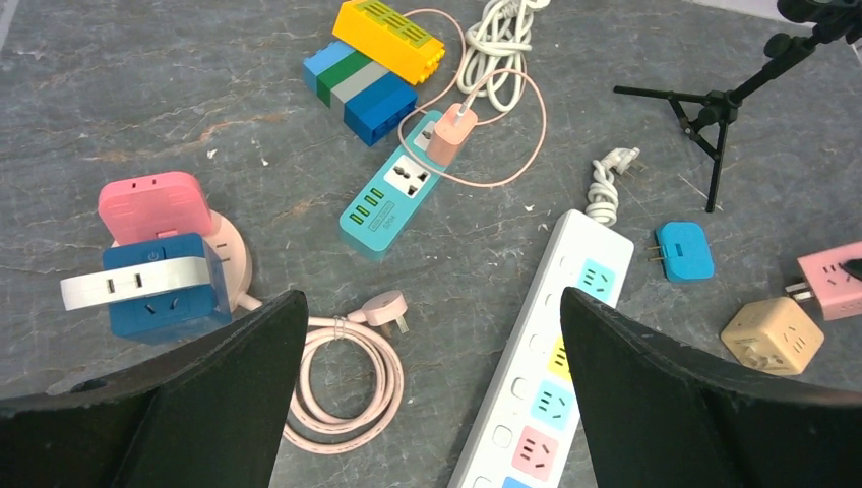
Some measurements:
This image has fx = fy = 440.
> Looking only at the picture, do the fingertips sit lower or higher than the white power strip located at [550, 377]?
Higher
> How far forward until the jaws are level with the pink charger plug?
About 24.0cm
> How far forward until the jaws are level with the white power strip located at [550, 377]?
About 7.3cm
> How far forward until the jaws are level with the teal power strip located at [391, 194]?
About 21.0cm
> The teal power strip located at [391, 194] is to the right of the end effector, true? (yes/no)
No
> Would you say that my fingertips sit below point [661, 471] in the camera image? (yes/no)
No
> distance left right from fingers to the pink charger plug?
1.5cm right
